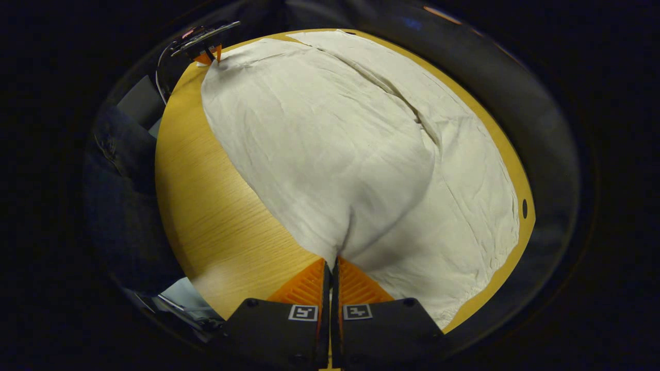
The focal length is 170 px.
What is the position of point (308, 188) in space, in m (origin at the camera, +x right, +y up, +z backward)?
(-0.022, 0.001, -0.161)

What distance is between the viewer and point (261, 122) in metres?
0.173

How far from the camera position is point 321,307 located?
6.7 cm

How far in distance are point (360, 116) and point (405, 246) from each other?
0.586 feet

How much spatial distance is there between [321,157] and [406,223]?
0.118 m

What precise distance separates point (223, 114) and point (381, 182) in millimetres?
233

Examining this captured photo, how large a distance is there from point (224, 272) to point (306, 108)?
24.8 centimetres

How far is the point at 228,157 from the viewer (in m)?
0.170

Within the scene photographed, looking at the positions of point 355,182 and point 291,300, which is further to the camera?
point 355,182

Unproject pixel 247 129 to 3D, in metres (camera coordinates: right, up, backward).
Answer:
(-0.102, 0.084, -0.170)

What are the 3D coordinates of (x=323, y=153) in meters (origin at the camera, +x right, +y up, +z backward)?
(-0.007, 0.043, -0.167)

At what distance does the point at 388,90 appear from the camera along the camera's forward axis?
0.207 meters

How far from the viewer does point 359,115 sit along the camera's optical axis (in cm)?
18.4

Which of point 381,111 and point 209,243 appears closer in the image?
point 209,243

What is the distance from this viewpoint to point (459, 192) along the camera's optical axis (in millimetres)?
171

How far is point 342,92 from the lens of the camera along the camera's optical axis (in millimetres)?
193

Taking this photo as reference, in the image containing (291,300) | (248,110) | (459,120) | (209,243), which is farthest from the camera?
(459,120)

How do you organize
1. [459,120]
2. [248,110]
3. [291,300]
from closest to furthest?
[291,300] → [248,110] → [459,120]

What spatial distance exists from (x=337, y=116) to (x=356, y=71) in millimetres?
136

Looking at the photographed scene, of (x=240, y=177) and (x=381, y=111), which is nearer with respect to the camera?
(x=240, y=177)

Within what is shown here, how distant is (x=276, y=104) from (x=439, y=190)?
0.239 metres

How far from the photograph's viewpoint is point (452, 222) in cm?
16.0

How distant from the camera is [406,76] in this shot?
222 mm
